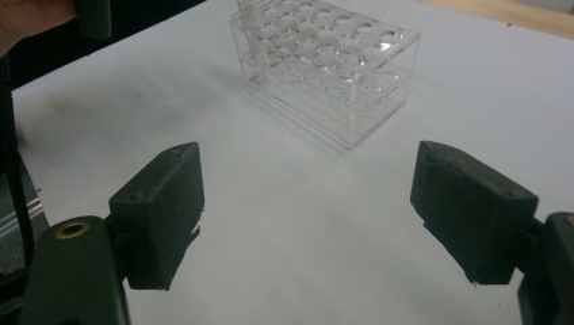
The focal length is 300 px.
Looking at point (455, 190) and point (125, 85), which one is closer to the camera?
point (455, 190)

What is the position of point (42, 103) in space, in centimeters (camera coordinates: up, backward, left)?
(7.2, -35.6, 29.7)

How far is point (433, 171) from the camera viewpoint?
9.0cm

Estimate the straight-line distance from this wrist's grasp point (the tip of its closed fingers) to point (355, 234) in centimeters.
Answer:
11.3

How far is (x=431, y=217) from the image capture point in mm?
93

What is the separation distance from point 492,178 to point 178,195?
84 mm

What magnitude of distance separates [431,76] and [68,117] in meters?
0.402

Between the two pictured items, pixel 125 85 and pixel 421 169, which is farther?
pixel 125 85

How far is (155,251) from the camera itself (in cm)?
7.0

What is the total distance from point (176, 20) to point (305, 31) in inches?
11.55

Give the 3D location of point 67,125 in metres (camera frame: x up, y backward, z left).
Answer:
(0.041, -0.325, 0.244)

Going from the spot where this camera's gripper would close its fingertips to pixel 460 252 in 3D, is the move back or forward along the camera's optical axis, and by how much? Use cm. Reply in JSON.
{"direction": "back", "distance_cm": 3.1}

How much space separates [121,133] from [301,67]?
0.660 feet

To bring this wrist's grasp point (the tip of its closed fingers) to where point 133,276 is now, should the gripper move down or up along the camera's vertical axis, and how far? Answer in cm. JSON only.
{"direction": "down", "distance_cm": 2.2}

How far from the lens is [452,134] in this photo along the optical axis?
25.2 centimetres

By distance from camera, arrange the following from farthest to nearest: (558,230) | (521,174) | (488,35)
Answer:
(488,35)
(521,174)
(558,230)

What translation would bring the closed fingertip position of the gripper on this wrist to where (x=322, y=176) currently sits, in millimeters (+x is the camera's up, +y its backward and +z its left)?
(-5, -129, -21)

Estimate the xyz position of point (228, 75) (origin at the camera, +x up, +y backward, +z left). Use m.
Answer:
(0.103, -0.347, 0.069)

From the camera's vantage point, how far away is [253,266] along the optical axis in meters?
0.203

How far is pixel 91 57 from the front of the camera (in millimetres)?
413

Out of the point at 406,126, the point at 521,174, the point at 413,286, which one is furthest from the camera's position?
the point at 406,126

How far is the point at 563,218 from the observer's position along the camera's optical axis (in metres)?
0.066

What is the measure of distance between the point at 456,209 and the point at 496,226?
1.2cm

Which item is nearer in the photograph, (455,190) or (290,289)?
(455,190)

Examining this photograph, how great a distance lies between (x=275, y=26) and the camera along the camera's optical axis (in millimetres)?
263

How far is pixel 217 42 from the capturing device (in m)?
0.398

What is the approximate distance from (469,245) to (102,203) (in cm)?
27.0
